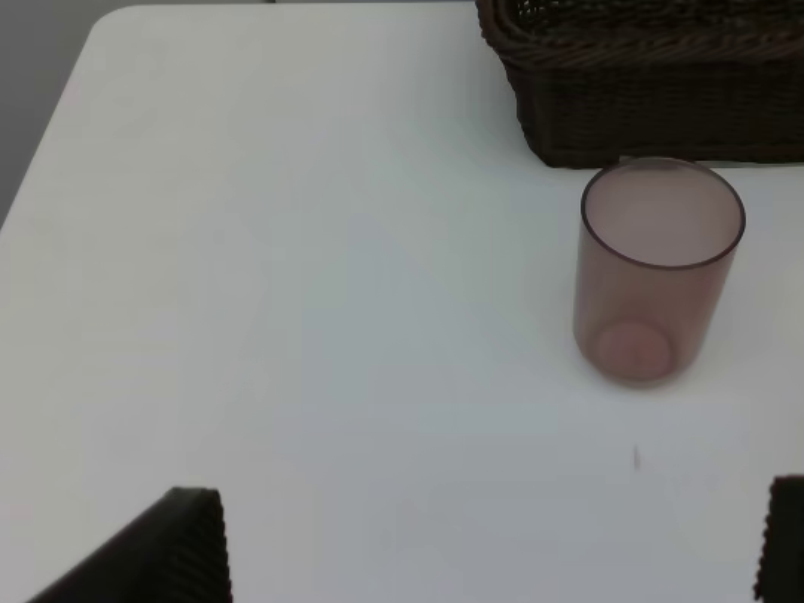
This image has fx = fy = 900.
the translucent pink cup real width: 63 millimetres
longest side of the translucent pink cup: 106 millimetres
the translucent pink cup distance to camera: 406 millimetres
